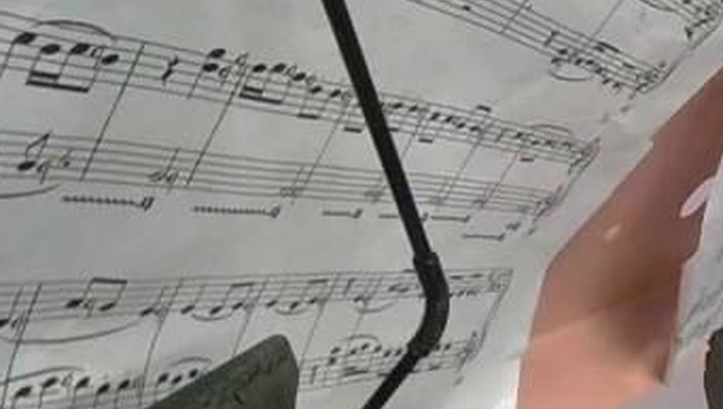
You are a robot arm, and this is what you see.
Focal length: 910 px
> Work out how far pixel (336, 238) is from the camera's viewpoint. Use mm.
175
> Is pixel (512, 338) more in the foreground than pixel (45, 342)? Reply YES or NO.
NO
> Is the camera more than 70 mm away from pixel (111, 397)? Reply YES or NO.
YES
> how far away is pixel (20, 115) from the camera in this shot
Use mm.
124
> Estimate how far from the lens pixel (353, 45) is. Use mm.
143
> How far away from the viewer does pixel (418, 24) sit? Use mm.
152
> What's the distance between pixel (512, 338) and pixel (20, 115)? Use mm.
155
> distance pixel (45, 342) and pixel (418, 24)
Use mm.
75
